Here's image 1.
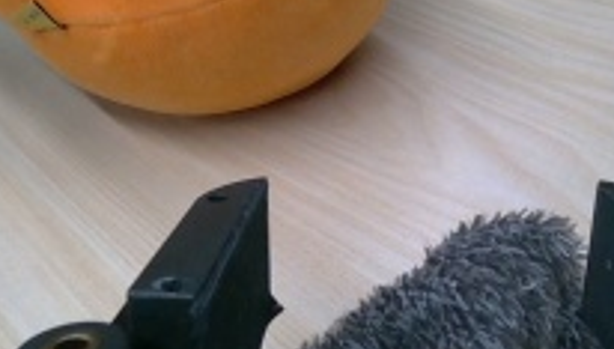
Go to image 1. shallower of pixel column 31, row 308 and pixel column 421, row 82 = pixel column 31, row 308
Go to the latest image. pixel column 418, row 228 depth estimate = 0.20 m
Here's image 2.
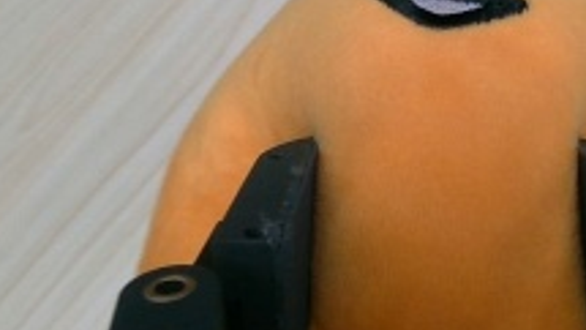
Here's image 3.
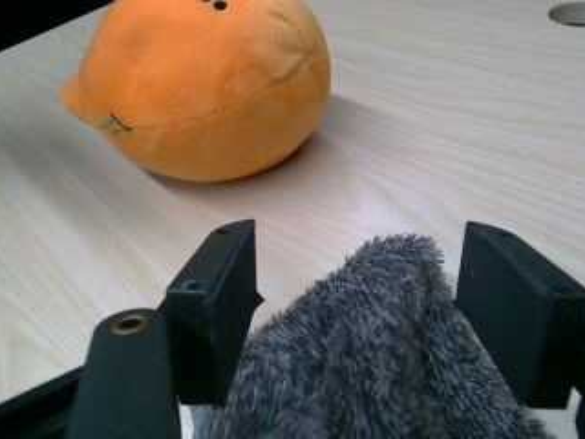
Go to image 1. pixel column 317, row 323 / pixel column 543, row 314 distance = 0.07 m
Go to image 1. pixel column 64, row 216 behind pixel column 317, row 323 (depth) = 0.05 m
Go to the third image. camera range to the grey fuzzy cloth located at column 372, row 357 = 0.11 m
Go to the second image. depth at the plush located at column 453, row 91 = 0.09 m
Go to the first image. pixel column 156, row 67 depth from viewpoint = 0.21 m
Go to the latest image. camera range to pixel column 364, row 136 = 0.26 m
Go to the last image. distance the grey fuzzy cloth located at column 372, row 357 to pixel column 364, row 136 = 0.18 m
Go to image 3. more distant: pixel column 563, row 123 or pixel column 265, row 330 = pixel column 563, row 123
